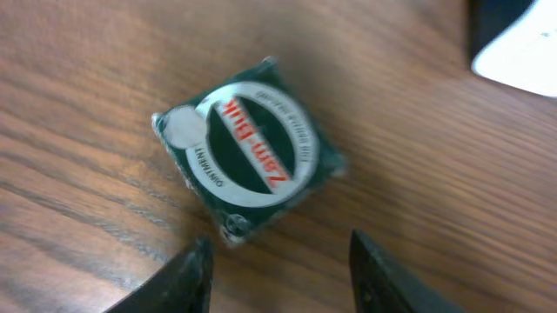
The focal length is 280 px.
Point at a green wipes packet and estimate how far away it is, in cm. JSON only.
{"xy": [250, 149], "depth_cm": 11.7}
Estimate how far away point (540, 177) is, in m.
0.182
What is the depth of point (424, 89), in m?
0.179
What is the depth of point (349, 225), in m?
0.144
